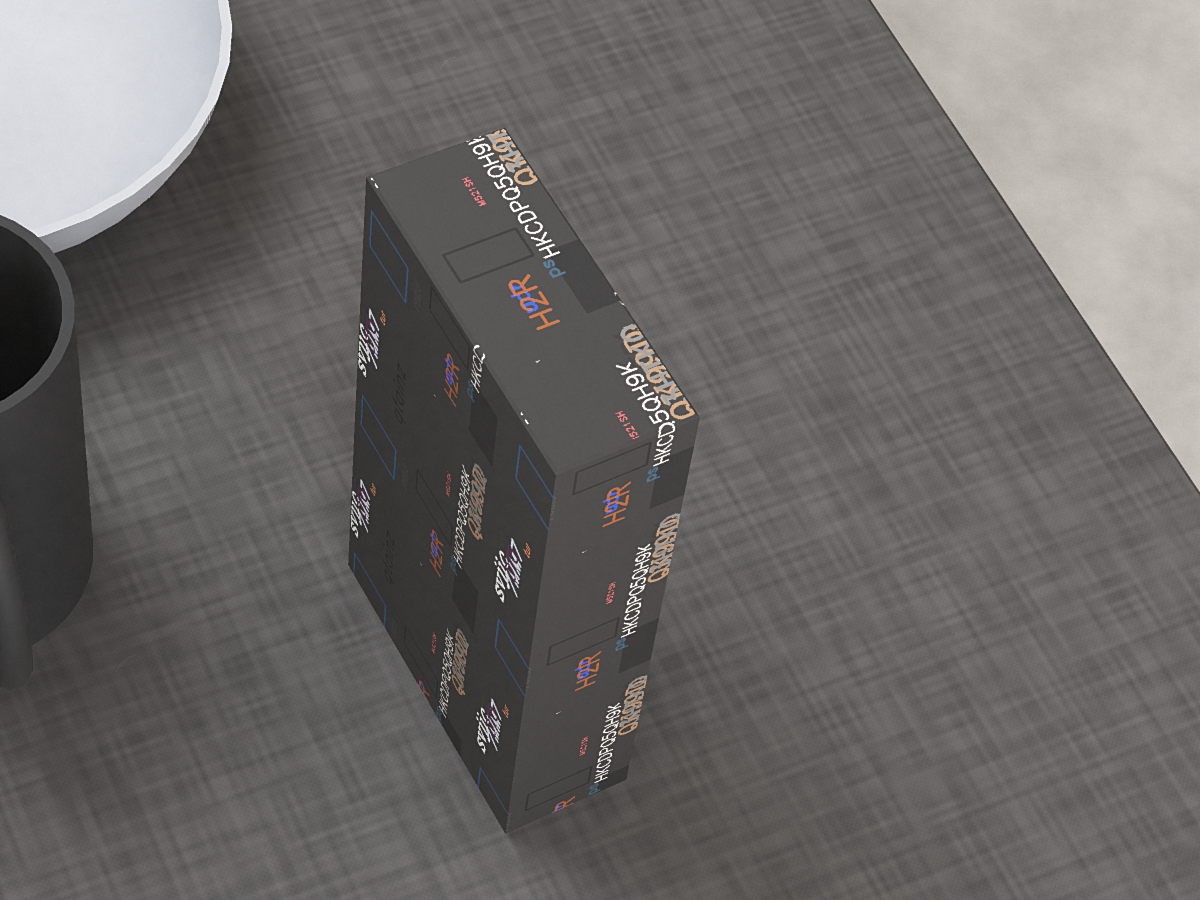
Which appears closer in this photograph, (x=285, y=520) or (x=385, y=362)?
(x=385, y=362)

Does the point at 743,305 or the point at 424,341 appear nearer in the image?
the point at 424,341

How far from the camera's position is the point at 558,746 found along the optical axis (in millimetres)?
789

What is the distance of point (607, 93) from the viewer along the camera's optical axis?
0.97 meters

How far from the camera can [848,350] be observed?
3.010 feet

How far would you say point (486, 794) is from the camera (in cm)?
81.7

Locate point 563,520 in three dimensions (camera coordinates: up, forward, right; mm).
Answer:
(-16, 696, -8)

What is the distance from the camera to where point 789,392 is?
2.974 feet

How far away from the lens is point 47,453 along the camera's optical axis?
77.5cm

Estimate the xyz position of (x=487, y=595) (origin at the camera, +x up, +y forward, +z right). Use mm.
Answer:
(-35, 754, -27)

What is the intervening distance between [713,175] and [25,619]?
290mm

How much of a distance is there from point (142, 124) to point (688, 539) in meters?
0.21

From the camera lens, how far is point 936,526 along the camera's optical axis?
2.901ft

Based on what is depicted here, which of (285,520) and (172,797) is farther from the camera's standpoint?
(285,520)

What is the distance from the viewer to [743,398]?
2.965 ft

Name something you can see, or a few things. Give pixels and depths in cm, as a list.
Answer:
- box (511, 474): 70.5 cm

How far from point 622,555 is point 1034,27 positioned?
134.5cm

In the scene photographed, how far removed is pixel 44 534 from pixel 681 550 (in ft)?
0.59
